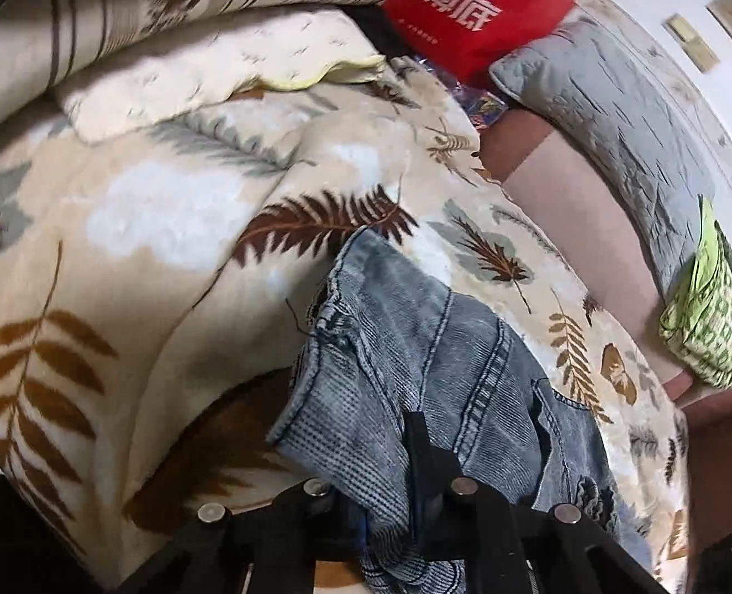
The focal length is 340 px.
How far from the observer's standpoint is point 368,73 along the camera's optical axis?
1.437 ft

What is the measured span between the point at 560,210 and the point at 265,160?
0.56 metres

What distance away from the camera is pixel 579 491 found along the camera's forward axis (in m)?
0.21

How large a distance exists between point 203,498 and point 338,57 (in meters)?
0.47

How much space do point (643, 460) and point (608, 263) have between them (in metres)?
0.39

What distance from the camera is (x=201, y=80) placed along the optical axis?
23.4 centimetres

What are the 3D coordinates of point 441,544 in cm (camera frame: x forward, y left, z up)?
(6.3, -1.7, -5.8)

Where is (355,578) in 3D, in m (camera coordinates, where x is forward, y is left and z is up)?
(0.115, 0.007, -0.127)

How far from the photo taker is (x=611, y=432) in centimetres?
31.2

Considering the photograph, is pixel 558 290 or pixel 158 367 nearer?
pixel 158 367

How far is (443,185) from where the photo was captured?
39.4 centimetres

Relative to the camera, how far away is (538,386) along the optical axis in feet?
0.66

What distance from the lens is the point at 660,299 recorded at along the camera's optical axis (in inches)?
20.39

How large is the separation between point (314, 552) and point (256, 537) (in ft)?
0.05

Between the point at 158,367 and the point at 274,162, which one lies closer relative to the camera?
the point at 158,367

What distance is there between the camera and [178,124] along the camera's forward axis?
0.21m
